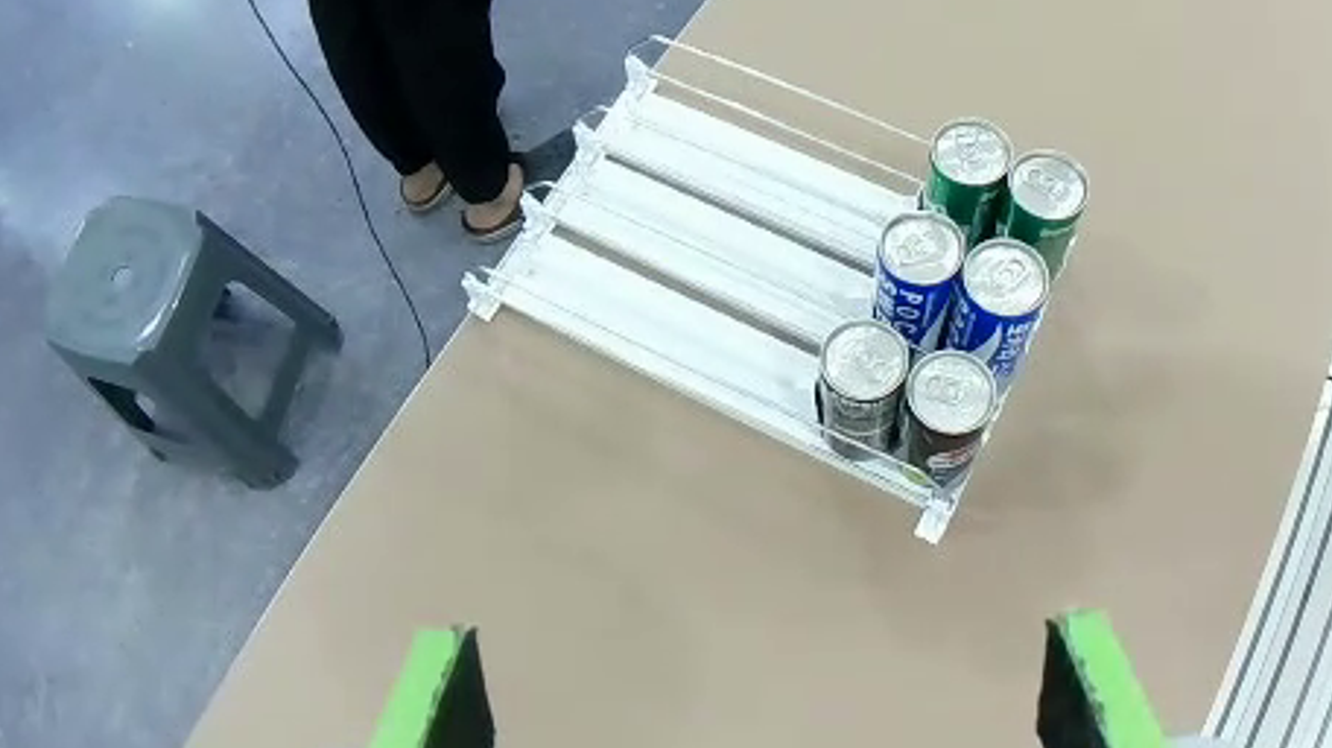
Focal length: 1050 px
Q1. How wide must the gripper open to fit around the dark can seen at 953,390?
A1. 4.9 centimetres

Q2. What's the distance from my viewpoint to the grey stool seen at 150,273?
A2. 133.6 centimetres

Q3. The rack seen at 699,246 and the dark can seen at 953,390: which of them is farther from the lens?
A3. the rack

